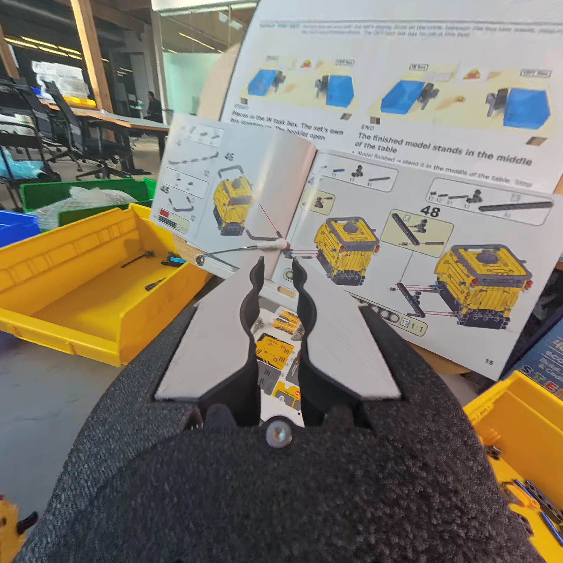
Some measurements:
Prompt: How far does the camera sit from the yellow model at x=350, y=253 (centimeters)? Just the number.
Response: 20.3

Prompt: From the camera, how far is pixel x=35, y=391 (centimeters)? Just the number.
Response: 27.4

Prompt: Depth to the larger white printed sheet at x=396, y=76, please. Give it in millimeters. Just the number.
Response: 189

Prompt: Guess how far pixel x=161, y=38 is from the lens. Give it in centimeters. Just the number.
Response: 450.4

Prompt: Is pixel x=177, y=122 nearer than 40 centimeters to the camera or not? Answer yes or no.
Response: Yes.

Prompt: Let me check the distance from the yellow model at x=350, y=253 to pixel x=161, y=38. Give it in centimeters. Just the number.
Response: 672.8

